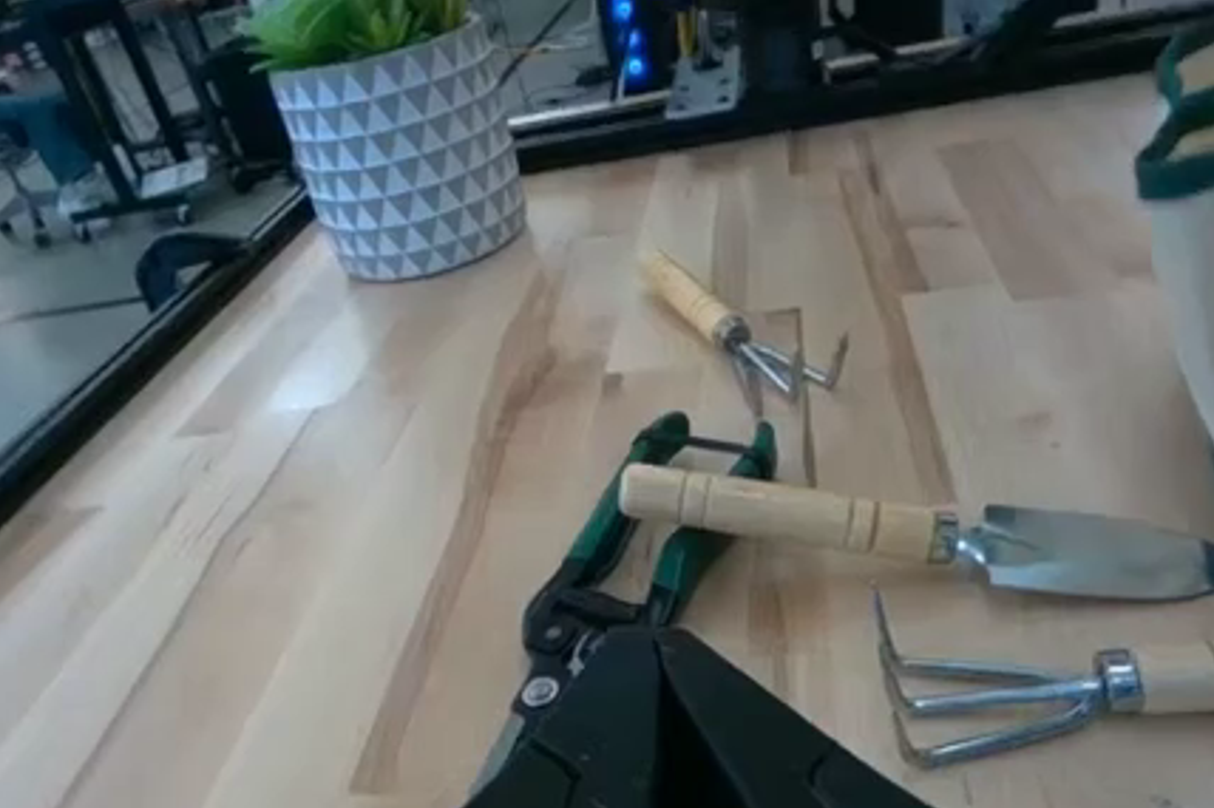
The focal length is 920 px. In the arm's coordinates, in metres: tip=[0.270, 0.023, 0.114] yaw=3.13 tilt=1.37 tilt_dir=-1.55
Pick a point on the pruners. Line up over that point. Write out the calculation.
Pruners: pixel (619, 559)
Where the gripper would land: below the picture
Gap right in the picture ≈ -0.013 m
Gap up in the picture ≈ 0.170 m
Picture right, in the arm's axes = (cos(yaw), sin(yaw)) = (cos(3.13), sin(3.13)) = (-1.000, 0.012)
Picture up, in the arm's axes = (-sin(yaw), cos(yaw)) = (-0.012, -1.000)
Move = gap right · picture right + gap up · picture up = -0.013 · (-1.000, 0.012) + 0.170 · (-0.012, -1.000) = (0.011, -0.170) m
Target = tip + move = (0.270, 0.023) + (0.011, -0.170) = (0.281, -0.147) m
Length of the move = √(0.011² + (-0.170)²) = 0.170 m
Lined up to begin with (within 0.02 m)? 0.170 ≥ 0.02, so no
